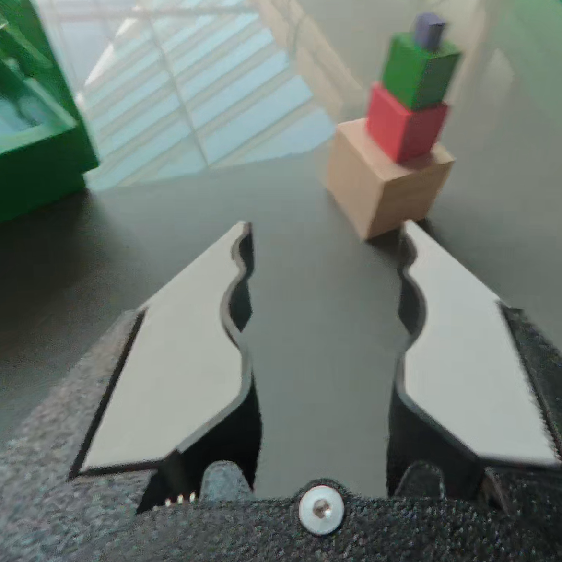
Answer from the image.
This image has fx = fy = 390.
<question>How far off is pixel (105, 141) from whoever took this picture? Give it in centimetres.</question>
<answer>I'd say 27.6 centimetres.</answer>
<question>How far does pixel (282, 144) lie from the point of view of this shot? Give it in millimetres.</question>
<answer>281 millimetres, roughly.</answer>
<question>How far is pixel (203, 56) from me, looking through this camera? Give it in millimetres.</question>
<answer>Estimated at 339 millimetres.</answer>
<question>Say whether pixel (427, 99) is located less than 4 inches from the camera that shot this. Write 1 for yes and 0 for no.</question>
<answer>0</answer>
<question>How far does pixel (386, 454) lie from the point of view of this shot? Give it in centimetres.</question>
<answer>Somewhere near 17.2 centimetres.</answer>
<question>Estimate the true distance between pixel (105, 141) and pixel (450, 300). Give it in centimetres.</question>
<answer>The distance is about 26.3 centimetres.</answer>
